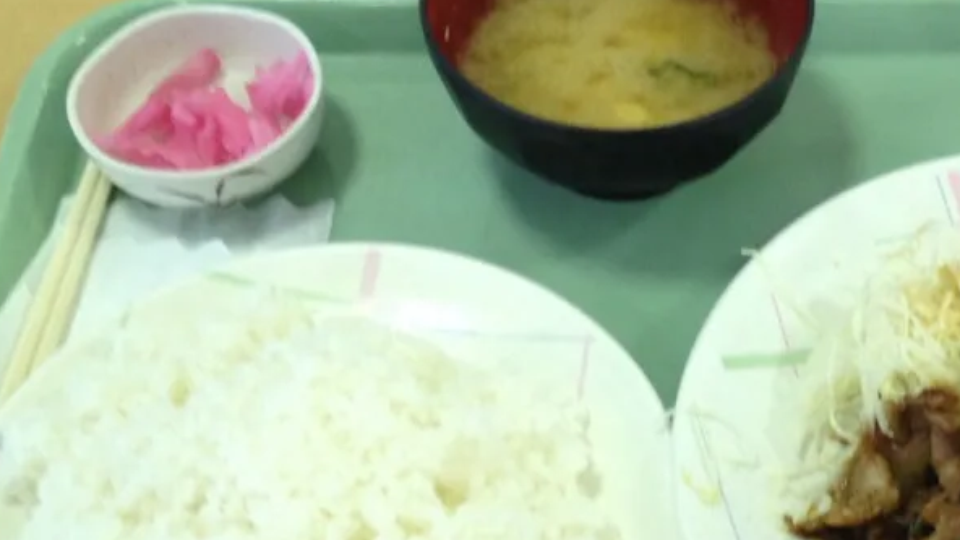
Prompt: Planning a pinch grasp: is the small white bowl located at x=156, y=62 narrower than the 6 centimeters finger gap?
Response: nope

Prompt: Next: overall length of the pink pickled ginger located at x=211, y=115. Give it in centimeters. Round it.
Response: It comes to about 7 centimeters.

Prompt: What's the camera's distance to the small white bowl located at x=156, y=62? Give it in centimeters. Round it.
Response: About 59 centimeters from the camera.

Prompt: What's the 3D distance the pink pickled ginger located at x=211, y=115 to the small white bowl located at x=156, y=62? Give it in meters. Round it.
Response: Straight line: 0.04 meters.

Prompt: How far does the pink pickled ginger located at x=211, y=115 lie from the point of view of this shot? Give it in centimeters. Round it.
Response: The pink pickled ginger located at x=211, y=115 sits about 57 centimeters away.

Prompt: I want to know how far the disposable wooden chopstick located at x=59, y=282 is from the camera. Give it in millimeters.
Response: Approximately 540 millimeters.

